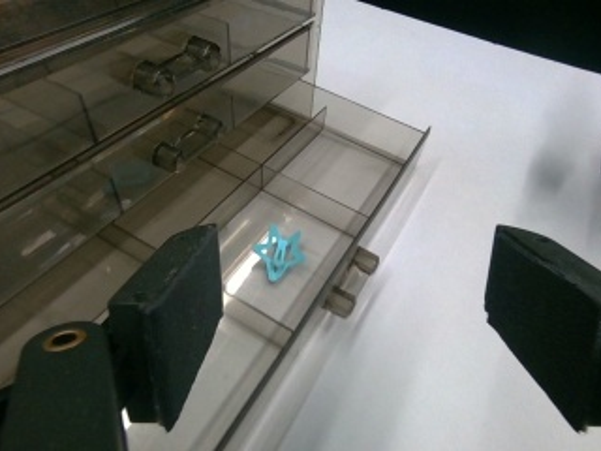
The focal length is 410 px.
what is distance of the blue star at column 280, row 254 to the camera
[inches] About 7.9 in from the camera.
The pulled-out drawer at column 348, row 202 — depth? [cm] The depth is 23.1 cm.
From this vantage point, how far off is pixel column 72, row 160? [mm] The depth is 133 mm.
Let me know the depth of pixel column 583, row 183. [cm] 26.1 cm, roughly.
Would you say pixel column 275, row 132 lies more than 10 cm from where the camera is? Yep.
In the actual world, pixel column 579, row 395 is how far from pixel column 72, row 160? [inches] The distance is about 5.7 in.
